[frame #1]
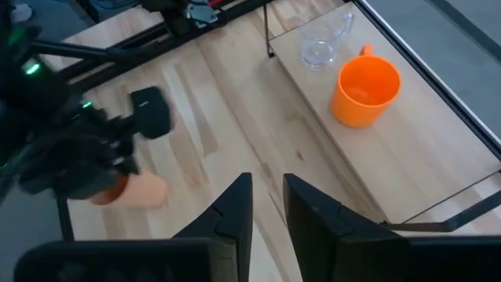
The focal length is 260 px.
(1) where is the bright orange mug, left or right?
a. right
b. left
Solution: a
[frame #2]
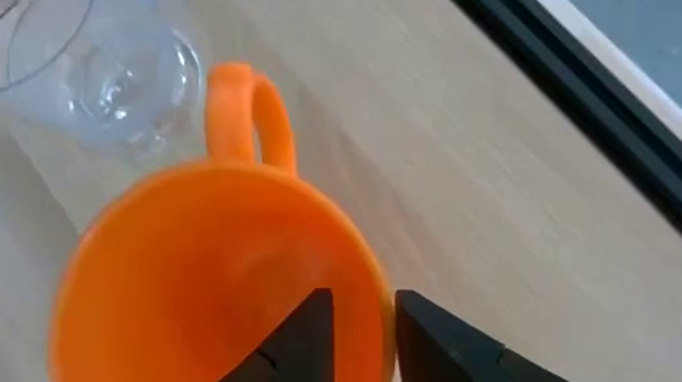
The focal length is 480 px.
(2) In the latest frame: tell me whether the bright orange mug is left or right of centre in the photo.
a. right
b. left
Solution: b
